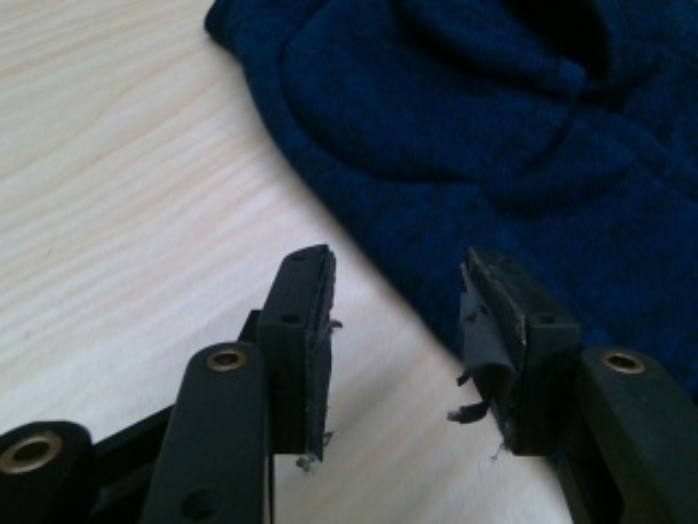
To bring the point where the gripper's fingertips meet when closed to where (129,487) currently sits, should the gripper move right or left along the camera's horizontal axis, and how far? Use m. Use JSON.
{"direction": "left", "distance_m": 0.040}

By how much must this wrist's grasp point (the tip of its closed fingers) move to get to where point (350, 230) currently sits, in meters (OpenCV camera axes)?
(-0.011, -0.018, 0.041)

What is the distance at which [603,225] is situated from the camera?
15.1 centimetres

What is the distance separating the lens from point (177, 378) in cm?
13.5

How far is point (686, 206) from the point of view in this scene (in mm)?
152

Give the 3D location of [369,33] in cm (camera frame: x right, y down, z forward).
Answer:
(0.8, -8.3, 17.1)

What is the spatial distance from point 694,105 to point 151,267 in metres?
0.212

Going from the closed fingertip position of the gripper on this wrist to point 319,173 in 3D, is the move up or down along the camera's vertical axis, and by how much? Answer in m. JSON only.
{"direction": "up", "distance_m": 0.037}

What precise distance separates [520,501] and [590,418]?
0.073 m

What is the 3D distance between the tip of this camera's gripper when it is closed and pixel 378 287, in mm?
38

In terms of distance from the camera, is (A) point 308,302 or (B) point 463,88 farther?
(B) point 463,88

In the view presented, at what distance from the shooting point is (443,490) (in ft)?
0.407

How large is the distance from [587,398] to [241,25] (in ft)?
0.568

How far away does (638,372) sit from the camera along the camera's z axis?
0.065 metres

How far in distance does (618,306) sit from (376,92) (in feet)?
0.333

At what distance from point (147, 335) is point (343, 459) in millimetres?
68

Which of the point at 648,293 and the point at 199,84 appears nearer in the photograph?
the point at 648,293

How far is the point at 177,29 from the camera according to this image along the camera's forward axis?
20.6cm

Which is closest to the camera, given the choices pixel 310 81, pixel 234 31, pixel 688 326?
pixel 688 326

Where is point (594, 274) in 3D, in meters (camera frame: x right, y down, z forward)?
(0.075, 0.004, 0.143)

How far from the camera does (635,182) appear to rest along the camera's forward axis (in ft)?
0.514

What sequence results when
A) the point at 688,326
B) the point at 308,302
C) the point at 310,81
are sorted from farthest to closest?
the point at 310,81, the point at 688,326, the point at 308,302

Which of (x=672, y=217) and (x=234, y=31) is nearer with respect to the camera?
(x=672, y=217)

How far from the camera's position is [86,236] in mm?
155

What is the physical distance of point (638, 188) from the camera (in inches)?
6.13

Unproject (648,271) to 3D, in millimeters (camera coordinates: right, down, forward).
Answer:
(92, 3, 142)

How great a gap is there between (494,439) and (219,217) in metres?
0.111
